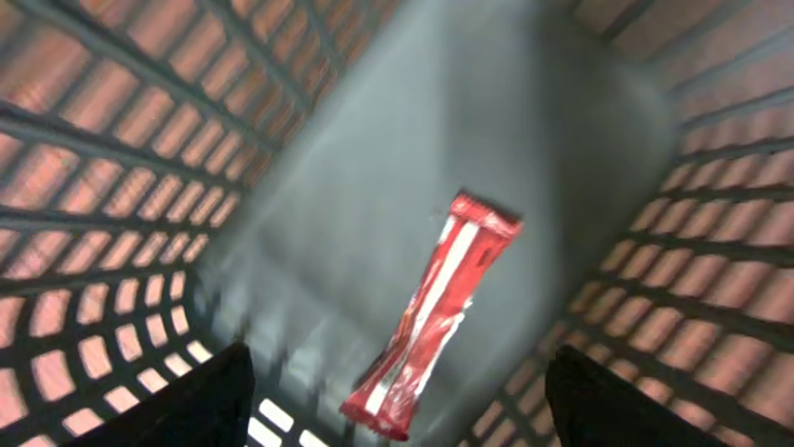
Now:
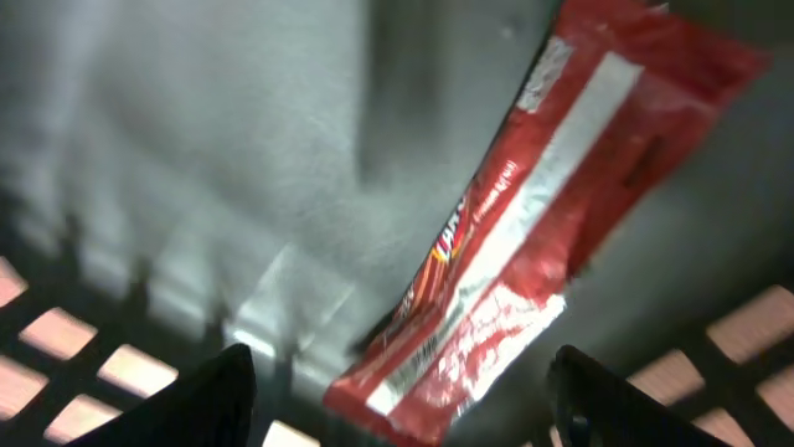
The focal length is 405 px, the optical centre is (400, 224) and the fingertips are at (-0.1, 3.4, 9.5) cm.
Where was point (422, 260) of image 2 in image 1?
[399, 318]
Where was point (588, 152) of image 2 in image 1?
[464, 255]
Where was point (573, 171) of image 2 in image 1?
[459, 262]
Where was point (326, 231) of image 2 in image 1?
[351, 304]
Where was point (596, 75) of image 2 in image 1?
[464, 229]
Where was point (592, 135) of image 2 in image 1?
[466, 252]
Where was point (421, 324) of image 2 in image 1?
[399, 346]
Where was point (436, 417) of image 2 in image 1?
[403, 407]
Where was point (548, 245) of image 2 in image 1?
[452, 292]
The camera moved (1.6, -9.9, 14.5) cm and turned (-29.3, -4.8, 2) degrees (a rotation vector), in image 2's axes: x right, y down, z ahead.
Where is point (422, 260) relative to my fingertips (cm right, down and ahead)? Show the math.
In image 1: (399, 318)
Lens distortion: small
With the camera's turn undone = (399, 318) rotated by (29.3, 4.8, -2) degrees = (434, 105)
Parallax in y = 105 − 260 = -155 px
Pixels from centre = 105 − 224 = -119 px
Depth = (focal length × move down − pixels from centre × move ahead) / parallax = (405 × (-9.9) − (-119) × 14.5) / (-155) = (-4009.5 − (-1725.5)) / (-155) = -2284 / (-155) = 14.7 cm
Right of the camera = (x − centre x) × depth / focal length = (422 − 400) × 14.7 / 405 = 0.8 cm
Down from the camera = (y − centre y) × depth / focal length = (260 − 224) × 14.7 / 405 = 1.3 cm
Offset = (right, down, depth) − fingertips = (0.8, 1.3, 14.7) − (-0.1, 3.4, 9.5) = (0.9, -2.1, 5.2) cm
Would the fingertips close on that exact spot? no
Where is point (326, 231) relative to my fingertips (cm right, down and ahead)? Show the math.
In image 1: (351, 304)
Lens distortion: small
With the camera's turn undone = (351, 304) rotated by (29.3, 4.8, -2) degrees = (384, 93)
Parallax in y = 93 − 231 = -138 px
Pixels from centre = 93 − 224 = -131 px
Depth = (focal length × move down − pixels from centre × move ahead) / parallax = (405 × (-9.9) − (-131) × 14.5) / (-138) = (-4009.5 − (-1899.5)) / (-138) = -2110 / (-138) = 15.3 cm
Right of the camera = (x − centre x) × depth / focal length = (326 − 400) × 15.3 / 405 = -2.8 cm
Down from the camera = (y − centre y) × depth / focal length = (231 − 224) × 15.3 / 405 = 0.3 cm
Offset = (right, down, depth) − fingertips = (-2.8, 0.3, 15.3) − (-0.1, 3.4, 9.5) = (-2.7, -3.1, 5.8) cm
Would the fingertips close on that exact spot? no
